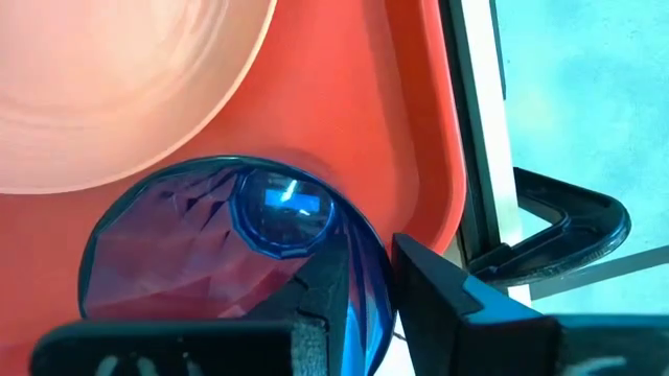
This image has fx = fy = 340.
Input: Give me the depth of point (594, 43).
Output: 1.05 meters
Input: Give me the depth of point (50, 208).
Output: 0.20 meters
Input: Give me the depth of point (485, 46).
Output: 0.19 meters
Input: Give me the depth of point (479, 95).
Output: 0.19 meters
